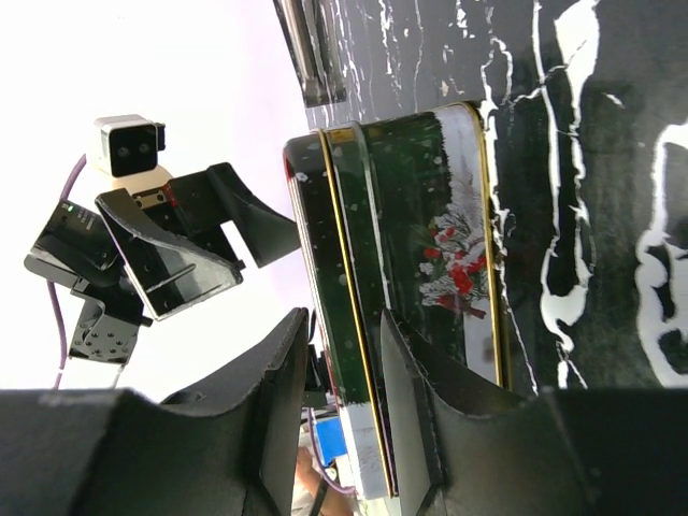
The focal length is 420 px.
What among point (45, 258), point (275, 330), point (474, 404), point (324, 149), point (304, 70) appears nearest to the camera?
point (474, 404)

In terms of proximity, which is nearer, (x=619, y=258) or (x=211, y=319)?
(x=619, y=258)

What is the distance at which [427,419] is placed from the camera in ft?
0.224

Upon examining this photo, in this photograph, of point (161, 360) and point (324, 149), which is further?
point (161, 360)

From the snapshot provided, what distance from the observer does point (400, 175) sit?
0.487 ft

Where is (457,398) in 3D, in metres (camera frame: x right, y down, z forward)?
(0.018, 0.023, 0.071)

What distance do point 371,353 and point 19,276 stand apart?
87.8cm

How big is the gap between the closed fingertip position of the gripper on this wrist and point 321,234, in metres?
0.031

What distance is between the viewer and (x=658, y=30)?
0.259ft

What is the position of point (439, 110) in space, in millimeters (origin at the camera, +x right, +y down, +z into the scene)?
(34, -56, 155)

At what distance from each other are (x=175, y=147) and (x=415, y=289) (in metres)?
0.731

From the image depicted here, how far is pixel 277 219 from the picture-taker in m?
0.343

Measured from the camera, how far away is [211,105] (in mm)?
759

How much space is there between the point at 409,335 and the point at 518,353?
7.3 cm

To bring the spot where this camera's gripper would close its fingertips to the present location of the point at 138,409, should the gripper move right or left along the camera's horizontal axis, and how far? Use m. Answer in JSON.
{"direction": "left", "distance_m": 0.017}

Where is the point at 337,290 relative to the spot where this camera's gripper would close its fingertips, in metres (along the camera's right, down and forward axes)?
(-0.002, -0.009, 0.010)

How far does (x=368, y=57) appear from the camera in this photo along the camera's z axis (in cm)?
27.8

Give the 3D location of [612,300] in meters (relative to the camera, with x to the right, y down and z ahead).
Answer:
(0.068, 0.010, 0.107)

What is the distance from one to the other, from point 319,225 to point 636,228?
0.311 feet

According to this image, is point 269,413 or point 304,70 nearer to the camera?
point 269,413

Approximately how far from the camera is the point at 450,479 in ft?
0.199

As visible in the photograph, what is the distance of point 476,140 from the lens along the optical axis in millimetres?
151

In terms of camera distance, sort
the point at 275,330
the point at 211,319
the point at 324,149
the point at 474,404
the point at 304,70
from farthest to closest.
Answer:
the point at 211,319
the point at 304,70
the point at 324,149
the point at 275,330
the point at 474,404

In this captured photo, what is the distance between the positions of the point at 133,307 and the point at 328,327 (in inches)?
12.65

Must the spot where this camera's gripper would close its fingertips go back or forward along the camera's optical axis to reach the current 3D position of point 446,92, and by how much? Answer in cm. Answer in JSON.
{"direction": "forward", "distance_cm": 2.5}

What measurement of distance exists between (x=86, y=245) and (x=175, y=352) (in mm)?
560

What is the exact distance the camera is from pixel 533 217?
0.435 ft
